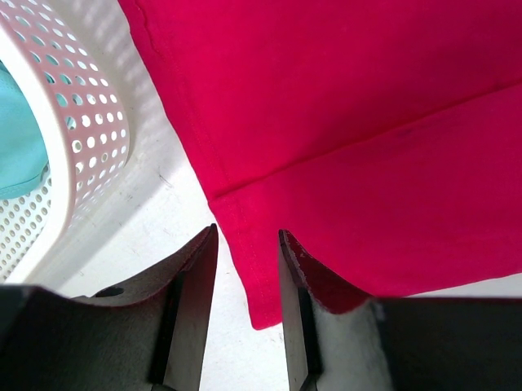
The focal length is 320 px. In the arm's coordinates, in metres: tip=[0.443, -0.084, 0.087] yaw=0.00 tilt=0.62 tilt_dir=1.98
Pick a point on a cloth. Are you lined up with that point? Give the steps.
Cloth: pixel (352, 125)
Going straight down, the gripper lands at: (280, 193)
Error right in the image ≈ 0.043 m
Error up in the image ≈ 0.046 m
Image right, in the arm's axes = (cos(yaw), sin(yaw)) = (cos(0.00), sin(0.00)) = (1.000, 0.000)
Image up, in the arm's axes = (-sin(yaw), cos(yaw)) = (0.000, 1.000)
Move = error right * image right + error up * image up = 0.043 * (1.000, 0.000) + 0.046 * (0.000, 1.000) = (0.043, 0.046) m
New position = tip + move = (0.443, -0.084) + (0.043, 0.046) = (0.486, -0.038) m
Length of the move = sqrt(0.043^2 + 0.046^2) = 0.063 m
Lined up (within 0.02 m)? 0.063 >= 0.02, so no
